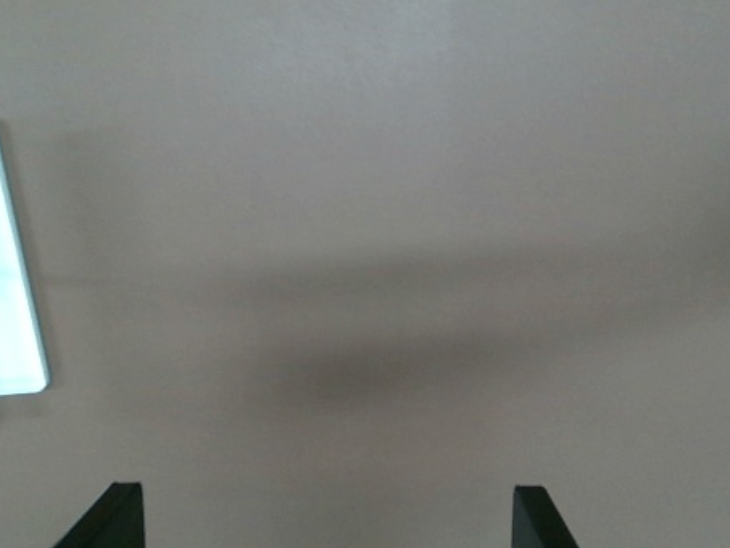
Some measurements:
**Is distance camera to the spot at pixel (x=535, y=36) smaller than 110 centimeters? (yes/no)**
Yes

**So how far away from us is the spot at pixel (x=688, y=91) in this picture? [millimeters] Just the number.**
486

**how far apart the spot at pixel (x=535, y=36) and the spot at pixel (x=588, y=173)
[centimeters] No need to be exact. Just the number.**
12

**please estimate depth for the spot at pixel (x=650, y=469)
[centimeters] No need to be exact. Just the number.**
57

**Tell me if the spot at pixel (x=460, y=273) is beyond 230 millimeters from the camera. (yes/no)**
Yes

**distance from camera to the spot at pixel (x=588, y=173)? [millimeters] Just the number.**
504

